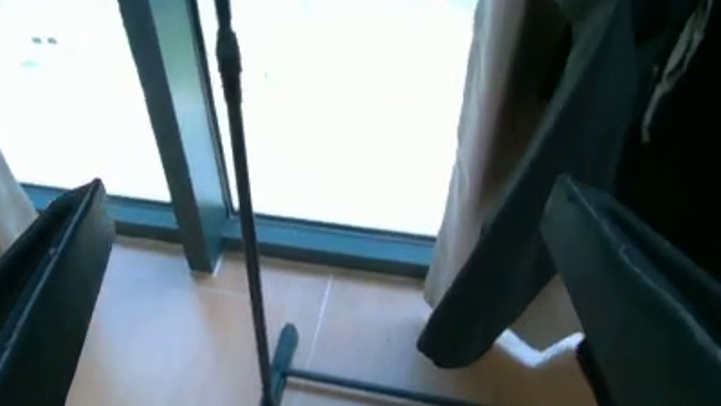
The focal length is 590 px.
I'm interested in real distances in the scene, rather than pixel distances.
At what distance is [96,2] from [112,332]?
32.00 inches

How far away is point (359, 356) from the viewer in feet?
4.565

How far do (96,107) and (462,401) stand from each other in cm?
121.8

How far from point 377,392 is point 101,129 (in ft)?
3.463

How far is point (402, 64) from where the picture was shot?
1258mm

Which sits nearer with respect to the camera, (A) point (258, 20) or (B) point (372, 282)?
(A) point (258, 20)

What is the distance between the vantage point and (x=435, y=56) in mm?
1245

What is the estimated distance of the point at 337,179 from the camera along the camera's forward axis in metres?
1.488

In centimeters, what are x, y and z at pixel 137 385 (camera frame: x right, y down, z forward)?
(-52.1, 42.7, 130.3)

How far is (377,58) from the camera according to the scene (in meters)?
1.255

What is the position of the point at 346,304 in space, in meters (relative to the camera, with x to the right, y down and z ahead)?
(-0.040, 0.261, 1.515)

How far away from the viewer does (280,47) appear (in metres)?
1.259

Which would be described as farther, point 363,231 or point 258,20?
point 363,231

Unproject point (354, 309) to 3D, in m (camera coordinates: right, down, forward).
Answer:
(-0.021, 0.272, 1.500)

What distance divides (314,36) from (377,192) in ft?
1.445

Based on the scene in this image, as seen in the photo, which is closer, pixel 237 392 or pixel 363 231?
pixel 237 392

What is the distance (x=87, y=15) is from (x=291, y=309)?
883 millimetres

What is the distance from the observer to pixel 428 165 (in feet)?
4.718

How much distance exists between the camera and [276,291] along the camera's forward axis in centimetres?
153.3

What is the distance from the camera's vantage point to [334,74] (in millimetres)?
1288

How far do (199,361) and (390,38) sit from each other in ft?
2.797
